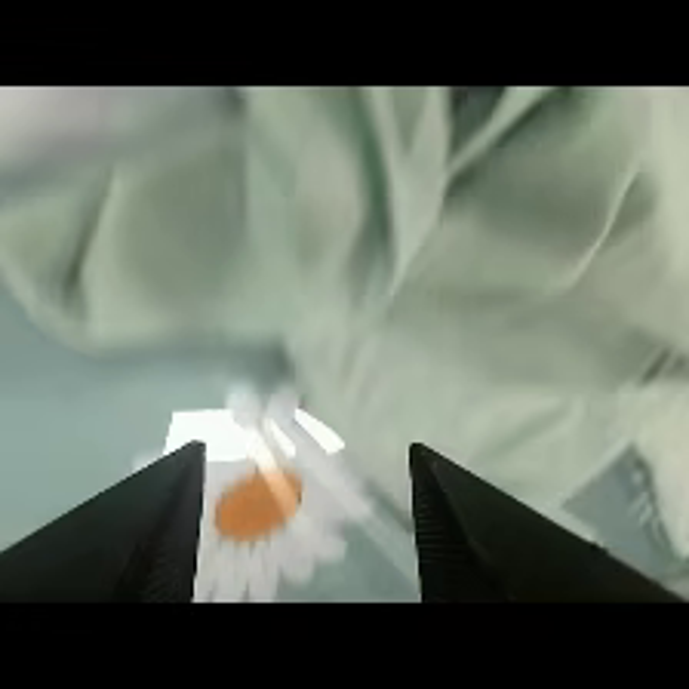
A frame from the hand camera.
<question>What's the additional depth of the point at [432, 364] compared with the point at [186, 426] in centimeters? Number only.</question>
<answer>4.9</answer>
<question>What's the additional depth of the point at [564, 216] compared with the point at [81, 496] in centimeters? Number only.</question>
<answer>5.8</answer>
<question>What's the additional depth of the point at [253, 444] compared with the point at [155, 112] in centimeters? Number only.</question>
<answer>6.9</answer>
<question>Camera distance of the point at [607, 299] in centimeters? Number only.</question>
<answer>34.1</answer>
